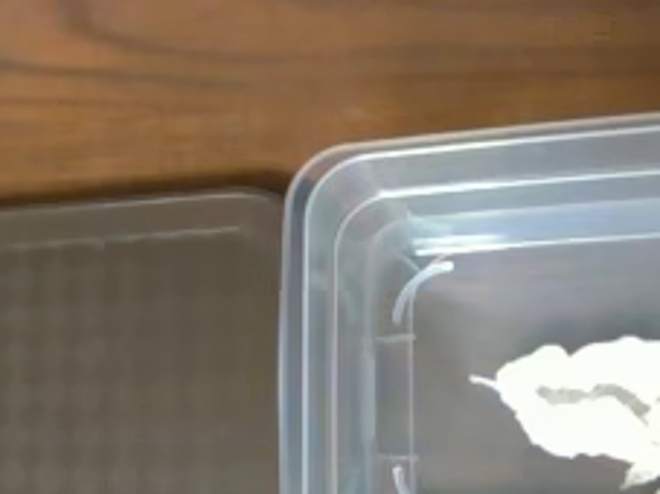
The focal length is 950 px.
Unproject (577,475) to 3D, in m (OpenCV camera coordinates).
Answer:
(0.088, 0.082, 0.342)

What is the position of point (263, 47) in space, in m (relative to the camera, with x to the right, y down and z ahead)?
(-0.030, -0.085, 0.415)

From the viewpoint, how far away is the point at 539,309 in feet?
1.18

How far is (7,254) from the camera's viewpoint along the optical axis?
416mm

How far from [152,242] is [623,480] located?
8.21 inches

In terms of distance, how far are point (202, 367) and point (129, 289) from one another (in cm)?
4.9

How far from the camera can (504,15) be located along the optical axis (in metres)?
0.40

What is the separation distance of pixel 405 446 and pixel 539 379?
56 mm

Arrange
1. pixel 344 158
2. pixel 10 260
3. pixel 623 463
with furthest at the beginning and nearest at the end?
pixel 10 260, pixel 623 463, pixel 344 158

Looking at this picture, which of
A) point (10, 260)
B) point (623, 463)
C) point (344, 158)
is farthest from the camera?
point (10, 260)

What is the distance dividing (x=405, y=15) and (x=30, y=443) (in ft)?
0.79

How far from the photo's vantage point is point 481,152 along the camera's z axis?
0.30m

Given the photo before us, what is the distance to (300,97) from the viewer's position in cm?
40.6

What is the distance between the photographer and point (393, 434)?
0.36m

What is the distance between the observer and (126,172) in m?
0.42

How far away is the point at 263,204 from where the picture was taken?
1.285 feet

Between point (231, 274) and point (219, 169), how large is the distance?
47mm

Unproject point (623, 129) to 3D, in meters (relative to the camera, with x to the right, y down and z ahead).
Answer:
(0.087, -0.034, 0.297)

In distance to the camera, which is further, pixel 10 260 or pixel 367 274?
pixel 10 260

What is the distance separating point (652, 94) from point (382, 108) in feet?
0.34

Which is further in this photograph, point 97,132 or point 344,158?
point 97,132

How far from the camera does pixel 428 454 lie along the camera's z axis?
355 mm
